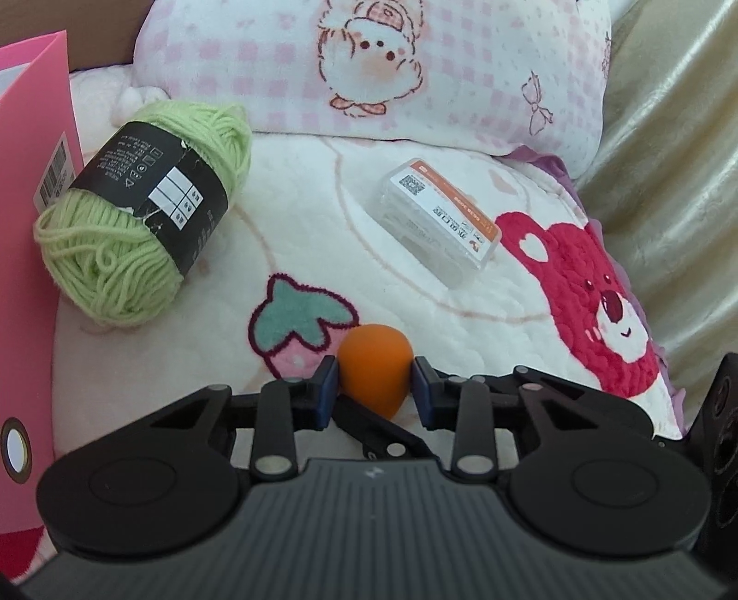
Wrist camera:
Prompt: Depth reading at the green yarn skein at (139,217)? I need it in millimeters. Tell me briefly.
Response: I'd estimate 106 millimetres.

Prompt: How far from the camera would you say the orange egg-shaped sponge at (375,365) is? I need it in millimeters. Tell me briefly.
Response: 140 millimetres, roughly.

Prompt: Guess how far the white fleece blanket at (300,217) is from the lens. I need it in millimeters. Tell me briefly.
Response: That's 212 millimetres.

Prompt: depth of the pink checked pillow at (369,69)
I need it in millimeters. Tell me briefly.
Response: Around 240 millimetres.

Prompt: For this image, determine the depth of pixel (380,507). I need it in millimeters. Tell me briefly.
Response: It's about 50 millimetres away.

